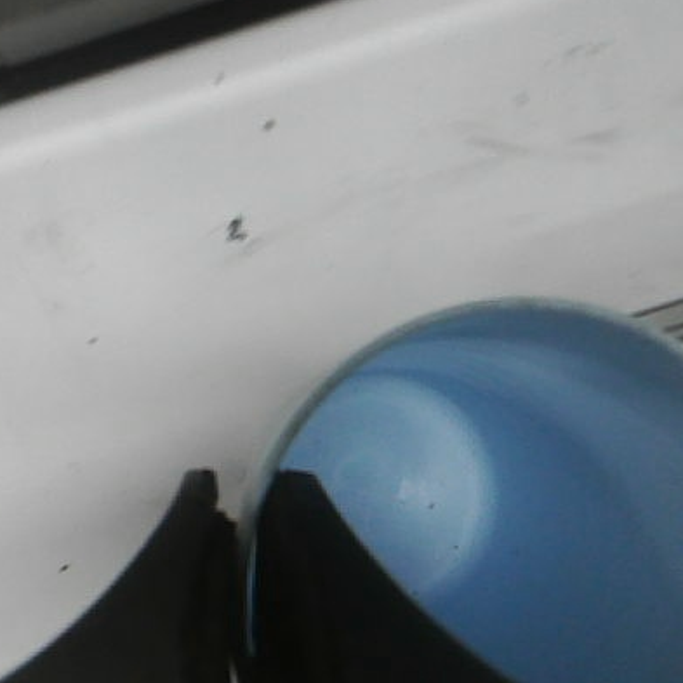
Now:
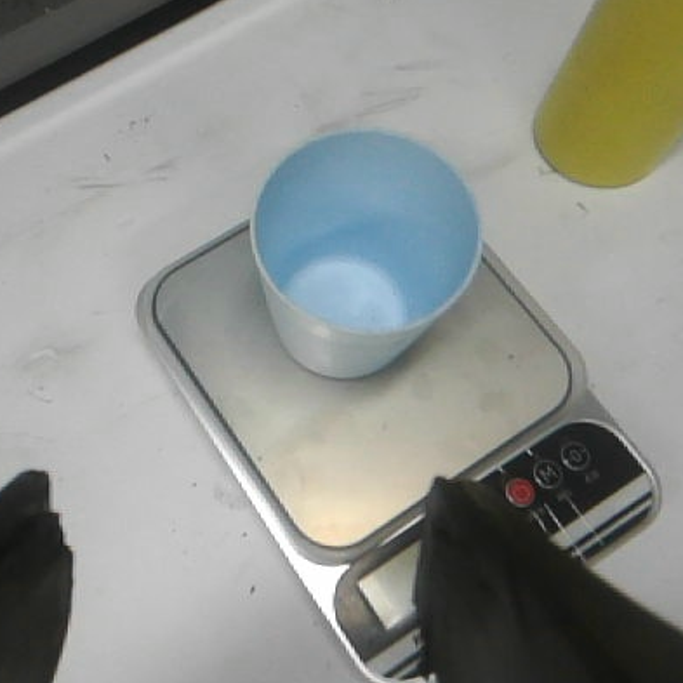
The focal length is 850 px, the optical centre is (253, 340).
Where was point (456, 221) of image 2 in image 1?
out of view
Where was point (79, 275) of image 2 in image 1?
[436, 287]
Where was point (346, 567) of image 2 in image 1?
out of view
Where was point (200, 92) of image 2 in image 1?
[675, 34]
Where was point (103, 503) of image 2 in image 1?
hidden
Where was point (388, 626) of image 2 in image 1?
out of view
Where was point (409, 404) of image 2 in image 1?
out of view
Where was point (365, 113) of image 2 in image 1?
out of view
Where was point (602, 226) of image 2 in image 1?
out of view
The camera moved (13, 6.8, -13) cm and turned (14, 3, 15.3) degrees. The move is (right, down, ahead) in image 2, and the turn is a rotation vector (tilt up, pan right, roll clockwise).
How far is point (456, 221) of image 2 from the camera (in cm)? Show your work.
Same point in image 1: out of view, so can't triangulate
Depth ≈ 29.0 cm
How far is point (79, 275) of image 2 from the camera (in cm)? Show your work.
Same point in image 1: (436, 287)
Lens distortion: small
Corrected for the turn = (436, 287) rotated by (-14, -3, -15.3) degrees = (399, 453)
Parallax in x = 399 - 79 = 320 px
Pixels from centre = 399 - 253 = 146 px
Depth = (focal length · move right - pixels from centre · move ahead) / parallax = (850 · 13 - 146 · (-13)) / 320 = (11050 - (-1898)) / 320 = 12948 / 320 = 40.5 cm
